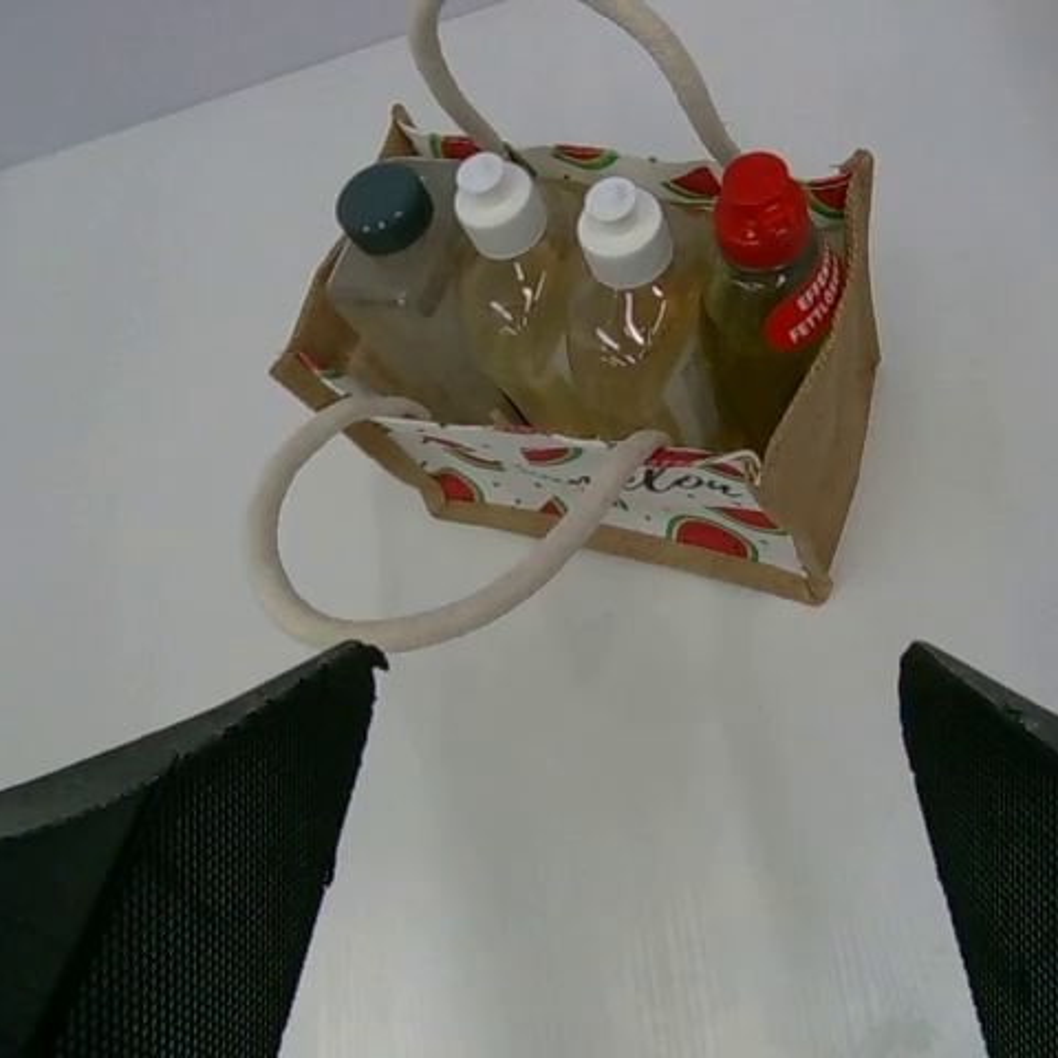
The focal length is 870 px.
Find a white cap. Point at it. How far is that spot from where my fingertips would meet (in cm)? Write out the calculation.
Where the fingertips would meet: at (630, 654), depth ≈ 14.9 cm
White cap: at (503, 219), depth ≈ 30.9 cm
Ahead = object depth - fingertip depth = 30.9 - 14.9 = 16.0 cm
Right of the fingertips ≈ -5.0 cm
Down from the fingertips ≈ -13.4 cm
Distance = √(ahead² + right² + down²) = √(16.0² + (-5.0)² + (-13.4)²) = 21.5 cm
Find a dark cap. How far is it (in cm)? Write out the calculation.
Location: (384, 203)
Opposite edges: (353, 240), (418, 175)
Span in pixels = √((418 - 353)² + (240 - 175)²) = 92 px
Actual span ≈ 3.5 cm
Distance = focal length · actual span / span in pixels = 870 · 3.5 / 92 = 33.1 cm
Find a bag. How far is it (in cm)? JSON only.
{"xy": [748, 519], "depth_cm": 34.5}
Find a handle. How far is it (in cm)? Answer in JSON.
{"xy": [428, 56], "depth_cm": 27.7}
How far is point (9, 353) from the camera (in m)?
0.606
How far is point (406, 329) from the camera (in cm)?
34.6
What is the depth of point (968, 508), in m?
0.420
